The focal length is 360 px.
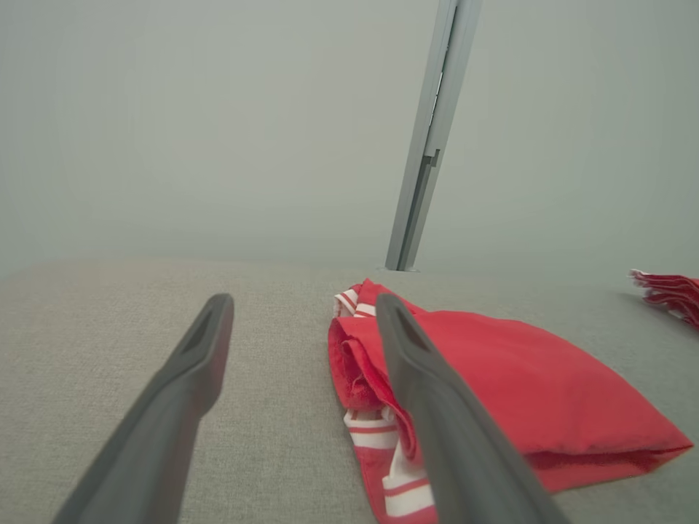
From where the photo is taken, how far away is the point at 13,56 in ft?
1.680

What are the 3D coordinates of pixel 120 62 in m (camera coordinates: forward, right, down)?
(0.552, -0.373, -0.329)

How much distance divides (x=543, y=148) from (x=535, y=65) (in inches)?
5.99

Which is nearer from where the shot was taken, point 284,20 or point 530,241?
point 284,20

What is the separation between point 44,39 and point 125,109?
150 millimetres

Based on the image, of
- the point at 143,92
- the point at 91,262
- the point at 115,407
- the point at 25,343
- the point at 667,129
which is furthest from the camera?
the point at 667,129

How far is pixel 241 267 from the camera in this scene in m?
0.441

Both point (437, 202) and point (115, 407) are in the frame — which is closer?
point (115, 407)

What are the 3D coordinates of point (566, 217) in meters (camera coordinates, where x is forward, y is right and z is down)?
(0.821, 0.464, -0.094)

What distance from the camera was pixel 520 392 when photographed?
0.232 meters

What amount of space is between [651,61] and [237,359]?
90.2 centimetres

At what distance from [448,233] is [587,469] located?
0.605 m

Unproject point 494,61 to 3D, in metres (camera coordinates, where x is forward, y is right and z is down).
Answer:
(0.677, 0.258, -0.359)

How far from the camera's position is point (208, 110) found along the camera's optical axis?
0.612 m

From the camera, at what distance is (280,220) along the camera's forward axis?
2.347 feet

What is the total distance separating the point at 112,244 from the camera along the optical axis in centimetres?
66.8

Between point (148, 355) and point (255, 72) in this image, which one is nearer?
point (148, 355)

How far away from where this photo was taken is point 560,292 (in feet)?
1.636

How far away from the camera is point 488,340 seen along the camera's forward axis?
28.4 centimetres

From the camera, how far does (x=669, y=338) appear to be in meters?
0.420

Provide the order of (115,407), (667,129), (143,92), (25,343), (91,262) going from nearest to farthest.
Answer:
1. (115,407)
2. (25,343)
3. (91,262)
4. (143,92)
5. (667,129)

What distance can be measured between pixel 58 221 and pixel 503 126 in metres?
0.876

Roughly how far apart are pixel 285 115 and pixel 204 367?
2.109 feet
